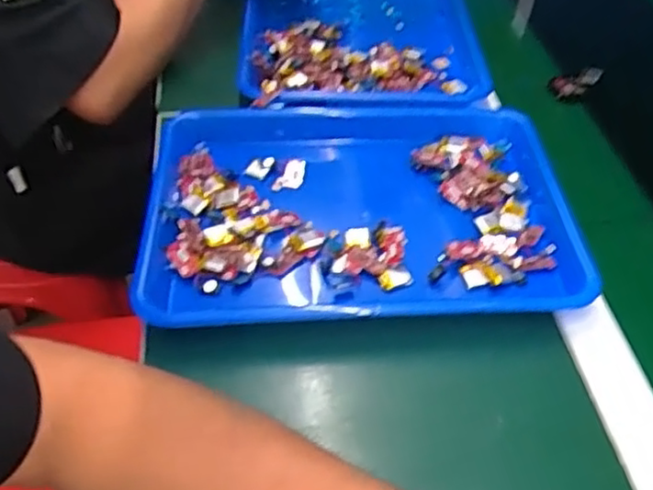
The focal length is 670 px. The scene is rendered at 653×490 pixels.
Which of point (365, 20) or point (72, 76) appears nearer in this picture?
point (72, 76)

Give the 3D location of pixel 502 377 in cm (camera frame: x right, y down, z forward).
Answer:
(12.4, 9.2, 45.2)

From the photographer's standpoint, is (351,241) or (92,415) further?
(351,241)

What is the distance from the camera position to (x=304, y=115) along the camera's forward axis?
2.042ft

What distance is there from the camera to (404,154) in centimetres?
61.1

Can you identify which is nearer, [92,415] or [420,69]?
[92,415]

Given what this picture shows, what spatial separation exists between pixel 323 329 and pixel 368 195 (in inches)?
6.02

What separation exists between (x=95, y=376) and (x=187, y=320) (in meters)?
0.098

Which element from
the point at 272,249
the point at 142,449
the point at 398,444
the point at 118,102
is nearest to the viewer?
the point at 142,449

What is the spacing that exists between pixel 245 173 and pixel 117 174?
0.960ft

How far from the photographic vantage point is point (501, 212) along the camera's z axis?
21.29 inches

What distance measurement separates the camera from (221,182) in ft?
1.874

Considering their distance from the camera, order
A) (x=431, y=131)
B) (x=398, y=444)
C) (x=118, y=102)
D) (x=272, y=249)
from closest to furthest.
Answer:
1. (x=398, y=444)
2. (x=272, y=249)
3. (x=431, y=131)
4. (x=118, y=102)

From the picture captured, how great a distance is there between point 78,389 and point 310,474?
4.94 inches

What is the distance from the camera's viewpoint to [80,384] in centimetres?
35.2

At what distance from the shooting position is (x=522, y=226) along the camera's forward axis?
0.535 meters

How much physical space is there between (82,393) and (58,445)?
27 millimetres

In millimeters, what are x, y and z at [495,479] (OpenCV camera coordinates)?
(107, 148, 404)

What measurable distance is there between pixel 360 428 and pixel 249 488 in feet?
0.380

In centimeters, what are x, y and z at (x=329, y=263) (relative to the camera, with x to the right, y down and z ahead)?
(0.3, 1.4, 51.0)

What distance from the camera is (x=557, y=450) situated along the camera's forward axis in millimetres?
412

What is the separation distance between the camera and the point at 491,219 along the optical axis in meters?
0.534

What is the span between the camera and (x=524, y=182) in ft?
1.871
